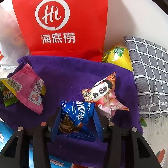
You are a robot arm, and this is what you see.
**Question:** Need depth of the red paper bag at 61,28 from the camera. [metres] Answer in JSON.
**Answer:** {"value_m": 0.138}

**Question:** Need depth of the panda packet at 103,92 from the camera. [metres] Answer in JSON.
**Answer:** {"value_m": 0.126}

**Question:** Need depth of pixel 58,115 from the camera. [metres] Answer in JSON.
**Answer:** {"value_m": 0.093}

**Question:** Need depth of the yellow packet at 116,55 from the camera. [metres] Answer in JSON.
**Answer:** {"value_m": 0.194}

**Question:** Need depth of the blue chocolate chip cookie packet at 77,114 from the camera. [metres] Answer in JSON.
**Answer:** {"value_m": 0.101}

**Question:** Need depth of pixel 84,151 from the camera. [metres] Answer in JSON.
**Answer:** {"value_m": 0.106}

